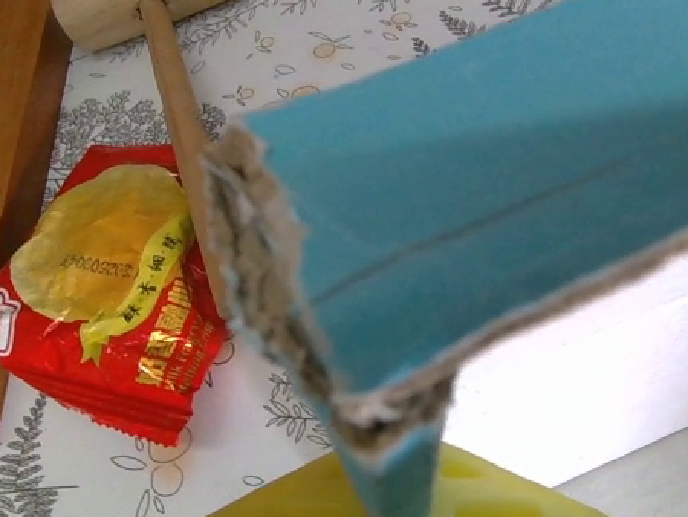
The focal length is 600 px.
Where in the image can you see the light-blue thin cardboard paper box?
(558, 147)

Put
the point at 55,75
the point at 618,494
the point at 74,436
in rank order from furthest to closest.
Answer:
the point at 55,75 > the point at 74,436 > the point at 618,494

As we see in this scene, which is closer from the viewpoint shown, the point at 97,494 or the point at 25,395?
the point at 97,494

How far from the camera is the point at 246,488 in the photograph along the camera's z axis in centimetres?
16.5

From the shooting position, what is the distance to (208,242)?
17.8cm

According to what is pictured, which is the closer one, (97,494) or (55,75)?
(97,494)

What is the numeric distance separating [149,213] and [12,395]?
0.072 meters

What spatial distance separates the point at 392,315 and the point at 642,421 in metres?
0.120

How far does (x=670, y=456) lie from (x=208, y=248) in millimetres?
137

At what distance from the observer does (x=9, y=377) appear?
0.652ft

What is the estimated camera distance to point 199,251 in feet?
0.610

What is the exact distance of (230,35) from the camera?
259mm

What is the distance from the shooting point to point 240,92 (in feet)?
0.790

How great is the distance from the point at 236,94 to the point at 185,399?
12.9 cm

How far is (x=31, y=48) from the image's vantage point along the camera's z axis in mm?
252

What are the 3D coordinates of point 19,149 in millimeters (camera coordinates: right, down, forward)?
(-118, -40, 227)

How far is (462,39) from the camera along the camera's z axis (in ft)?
0.753

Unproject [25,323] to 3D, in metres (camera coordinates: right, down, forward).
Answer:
(-0.091, 0.019, 0.179)
